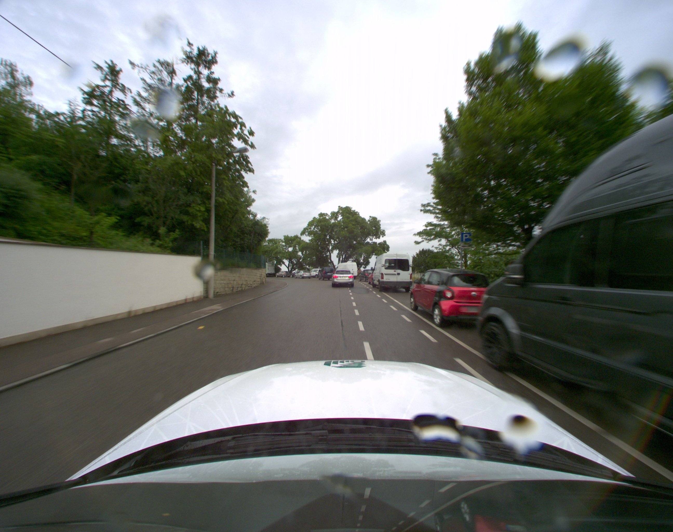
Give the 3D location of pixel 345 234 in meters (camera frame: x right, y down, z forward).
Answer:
(0.83, -5.01, 42.77)

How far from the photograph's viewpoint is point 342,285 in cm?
2089

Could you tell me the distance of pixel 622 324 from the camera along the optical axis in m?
2.21

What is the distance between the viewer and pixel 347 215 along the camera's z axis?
45411 mm

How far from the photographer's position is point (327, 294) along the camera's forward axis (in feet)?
47.6

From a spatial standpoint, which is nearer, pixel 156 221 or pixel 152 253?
pixel 152 253

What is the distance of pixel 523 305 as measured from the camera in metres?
3.41

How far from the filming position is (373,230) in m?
47.0

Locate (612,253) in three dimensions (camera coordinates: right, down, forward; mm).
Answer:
(2531, -100, 2346)

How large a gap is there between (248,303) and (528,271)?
11226 millimetres

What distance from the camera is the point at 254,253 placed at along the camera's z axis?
26.2 meters

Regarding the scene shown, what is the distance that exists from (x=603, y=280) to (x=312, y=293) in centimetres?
1338

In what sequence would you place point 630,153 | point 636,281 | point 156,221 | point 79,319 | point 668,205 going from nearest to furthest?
point 668,205
point 636,281
point 630,153
point 79,319
point 156,221

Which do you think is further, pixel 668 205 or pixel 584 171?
pixel 584 171

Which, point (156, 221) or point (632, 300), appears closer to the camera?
point (632, 300)

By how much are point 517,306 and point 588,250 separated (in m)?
1.23

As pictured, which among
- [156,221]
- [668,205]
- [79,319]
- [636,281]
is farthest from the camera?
[156,221]

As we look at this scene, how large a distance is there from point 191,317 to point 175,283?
13.1 ft

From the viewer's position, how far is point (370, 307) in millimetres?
9561

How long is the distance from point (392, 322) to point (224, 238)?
16857 millimetres

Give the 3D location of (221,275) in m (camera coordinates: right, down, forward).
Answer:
(-7.52, 0.70, 15.85)

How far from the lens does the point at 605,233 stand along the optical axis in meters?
2.48

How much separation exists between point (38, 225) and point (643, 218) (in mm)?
15063
